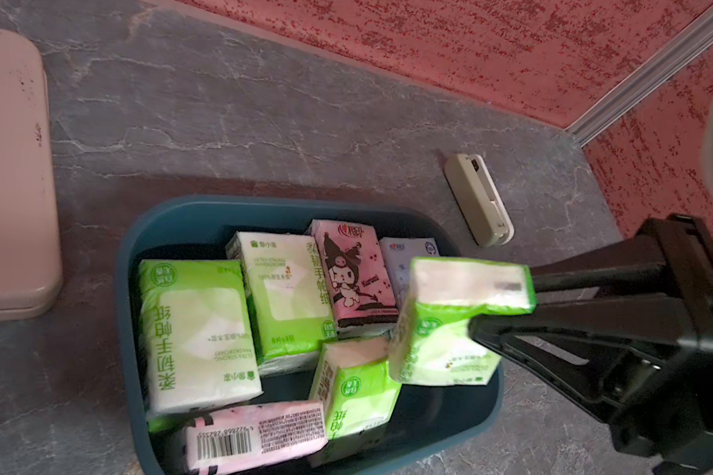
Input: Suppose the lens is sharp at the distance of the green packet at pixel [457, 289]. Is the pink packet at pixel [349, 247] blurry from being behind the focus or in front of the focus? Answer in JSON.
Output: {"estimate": "behind the focus"}
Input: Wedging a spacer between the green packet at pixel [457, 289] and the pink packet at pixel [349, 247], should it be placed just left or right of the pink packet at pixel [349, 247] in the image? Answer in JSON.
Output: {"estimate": "right"}
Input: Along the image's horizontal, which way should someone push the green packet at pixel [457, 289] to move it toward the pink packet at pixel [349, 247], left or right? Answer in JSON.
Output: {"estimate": "left"}
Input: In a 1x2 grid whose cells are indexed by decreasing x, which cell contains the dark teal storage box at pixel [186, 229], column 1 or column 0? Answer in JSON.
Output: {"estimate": "column 1"}
